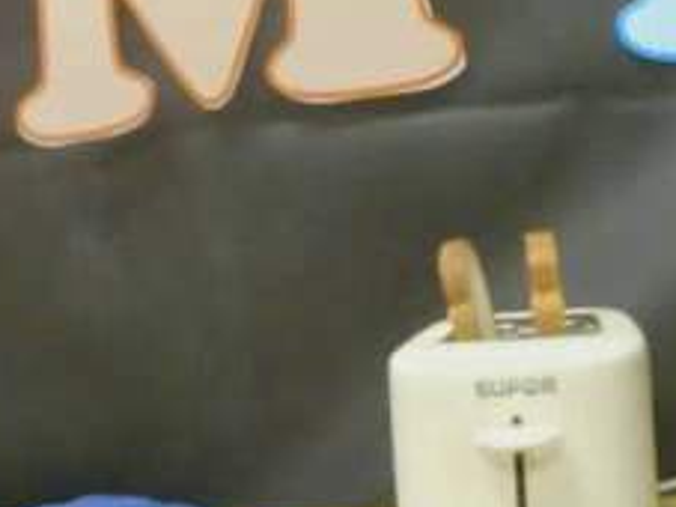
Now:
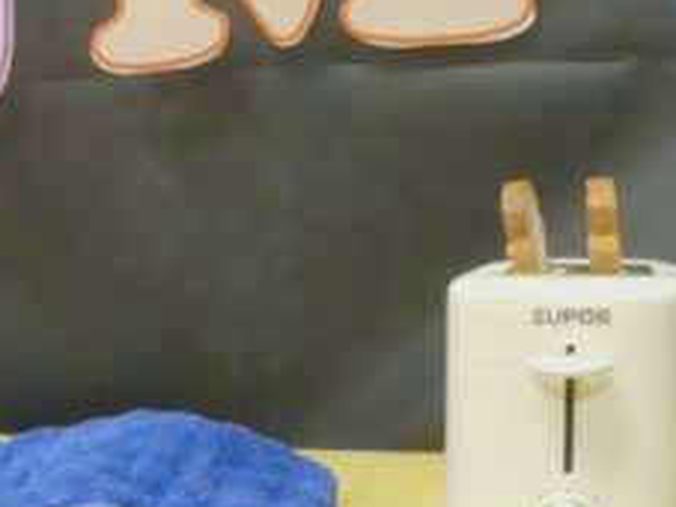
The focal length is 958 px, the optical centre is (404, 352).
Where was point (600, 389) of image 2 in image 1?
[550, 459]
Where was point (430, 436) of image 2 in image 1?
[384, 506]
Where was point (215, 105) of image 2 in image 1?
[146, 172]
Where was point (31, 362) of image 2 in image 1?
out of view
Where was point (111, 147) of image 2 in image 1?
[44, 220]
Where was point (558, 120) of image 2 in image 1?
[496, 166]
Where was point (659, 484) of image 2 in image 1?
out of view
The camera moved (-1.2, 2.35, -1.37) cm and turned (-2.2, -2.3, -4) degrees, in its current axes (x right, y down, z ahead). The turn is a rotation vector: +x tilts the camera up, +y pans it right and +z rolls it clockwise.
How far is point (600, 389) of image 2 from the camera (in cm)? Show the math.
Match in image 1: (550, 459)
Lens distortion: too large to triangulate
Depth ≈ 45.4 cm
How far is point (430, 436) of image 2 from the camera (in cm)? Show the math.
Match in image 1: (384, 506)
Lens distortion: too large to triangulate
Depth ≈ 83.4 cm
